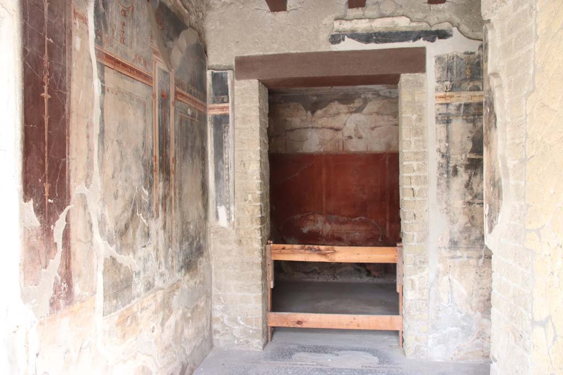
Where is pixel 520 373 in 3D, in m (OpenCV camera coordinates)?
(1.12, 0.87, 1.99)

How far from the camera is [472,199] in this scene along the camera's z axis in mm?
3682

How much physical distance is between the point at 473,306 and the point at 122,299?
2.89 meters

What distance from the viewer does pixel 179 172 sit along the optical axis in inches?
129

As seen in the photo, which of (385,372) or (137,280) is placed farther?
(385,372)

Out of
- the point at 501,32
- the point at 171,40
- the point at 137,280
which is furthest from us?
the point at 171,40

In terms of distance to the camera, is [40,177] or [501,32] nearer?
[40,177]

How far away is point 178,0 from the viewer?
3.36 m

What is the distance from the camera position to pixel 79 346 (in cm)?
208

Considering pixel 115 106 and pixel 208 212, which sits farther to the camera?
pixel 208 212

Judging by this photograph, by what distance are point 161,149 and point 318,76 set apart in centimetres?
162

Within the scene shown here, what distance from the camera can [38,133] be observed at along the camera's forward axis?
1794 millimetres

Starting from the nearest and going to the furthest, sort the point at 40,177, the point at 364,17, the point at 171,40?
the point at 40,177
the point at 171,40
the point at 364,17

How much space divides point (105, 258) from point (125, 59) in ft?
3.87

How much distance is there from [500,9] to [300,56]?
6.36ft

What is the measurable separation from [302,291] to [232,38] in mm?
3284

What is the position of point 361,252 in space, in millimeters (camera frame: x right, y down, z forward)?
(749, 613, 3982)

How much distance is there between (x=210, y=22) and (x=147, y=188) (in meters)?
1.92

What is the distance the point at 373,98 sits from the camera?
5836 millimetres

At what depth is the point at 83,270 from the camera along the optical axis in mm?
2119

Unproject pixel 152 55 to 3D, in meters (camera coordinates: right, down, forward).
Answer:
(-0.87, -0.89, 2.87)

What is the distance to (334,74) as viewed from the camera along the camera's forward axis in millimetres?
3799

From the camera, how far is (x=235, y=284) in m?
3.98
